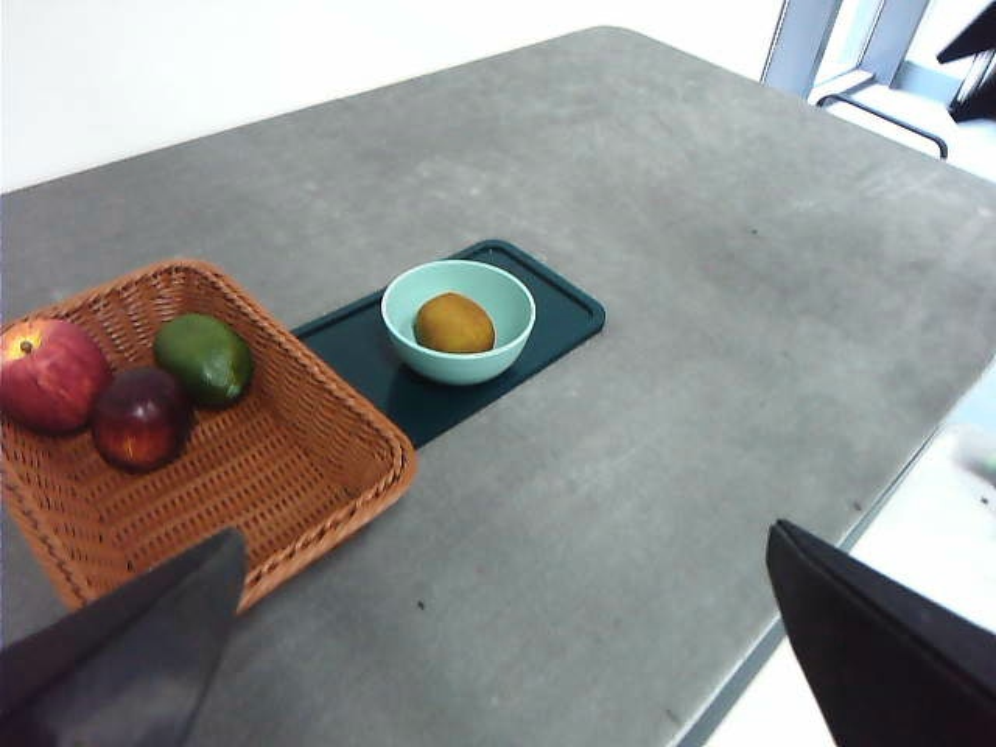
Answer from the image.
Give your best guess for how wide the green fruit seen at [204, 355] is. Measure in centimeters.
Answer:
5.0
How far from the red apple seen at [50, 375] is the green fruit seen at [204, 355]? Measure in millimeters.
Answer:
91
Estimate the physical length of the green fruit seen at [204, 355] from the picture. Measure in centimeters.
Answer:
7.5
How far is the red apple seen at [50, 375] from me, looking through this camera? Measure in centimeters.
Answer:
45.1
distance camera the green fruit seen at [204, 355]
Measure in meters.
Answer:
0.489
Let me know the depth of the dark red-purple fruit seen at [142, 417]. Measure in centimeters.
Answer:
44.6
